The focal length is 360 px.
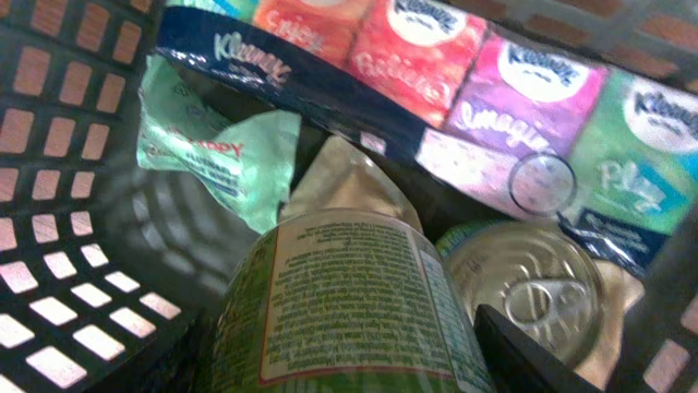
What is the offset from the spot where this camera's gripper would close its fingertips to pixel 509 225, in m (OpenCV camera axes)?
(0.073, -0.022, 0.061)

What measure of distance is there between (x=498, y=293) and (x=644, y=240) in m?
0.063

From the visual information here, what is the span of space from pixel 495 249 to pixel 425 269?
0.277 ft

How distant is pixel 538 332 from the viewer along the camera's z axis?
152 mm

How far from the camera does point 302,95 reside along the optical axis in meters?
0.172

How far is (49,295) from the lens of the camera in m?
0.207

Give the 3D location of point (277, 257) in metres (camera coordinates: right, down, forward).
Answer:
(-0.016, 0.015, 0.084)

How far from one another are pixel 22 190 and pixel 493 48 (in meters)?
0.272

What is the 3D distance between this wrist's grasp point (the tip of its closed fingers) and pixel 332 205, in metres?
0.122

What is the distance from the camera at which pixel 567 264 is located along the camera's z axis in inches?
5.94

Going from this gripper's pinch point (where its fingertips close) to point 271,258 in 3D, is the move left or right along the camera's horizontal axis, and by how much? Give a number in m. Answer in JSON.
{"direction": "left", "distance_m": 0.018}

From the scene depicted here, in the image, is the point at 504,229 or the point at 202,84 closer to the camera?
the point at 504,229

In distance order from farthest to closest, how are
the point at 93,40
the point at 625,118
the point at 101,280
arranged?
the point at 101,280 > the point at 93,40 > the point at 625,118

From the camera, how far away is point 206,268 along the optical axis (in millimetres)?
261

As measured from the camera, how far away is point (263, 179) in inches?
7.54

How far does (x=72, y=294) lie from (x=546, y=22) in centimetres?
29.3

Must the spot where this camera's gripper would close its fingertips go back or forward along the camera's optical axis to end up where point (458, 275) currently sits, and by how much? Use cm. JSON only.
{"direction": "forward", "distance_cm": 6.1}

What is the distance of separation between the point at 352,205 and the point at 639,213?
0.134m

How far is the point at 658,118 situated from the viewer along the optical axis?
0.462ft

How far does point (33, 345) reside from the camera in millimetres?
179

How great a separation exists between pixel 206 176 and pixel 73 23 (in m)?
0.114

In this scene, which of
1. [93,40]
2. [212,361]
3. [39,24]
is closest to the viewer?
[212,361]

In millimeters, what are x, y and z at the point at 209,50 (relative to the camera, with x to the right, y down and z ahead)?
(-70, -75, 182)

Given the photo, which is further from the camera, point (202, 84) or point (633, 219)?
point (202, 84)

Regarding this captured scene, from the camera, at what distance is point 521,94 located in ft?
0.495

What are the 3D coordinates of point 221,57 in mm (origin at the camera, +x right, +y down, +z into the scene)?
(-64, -71, 181)
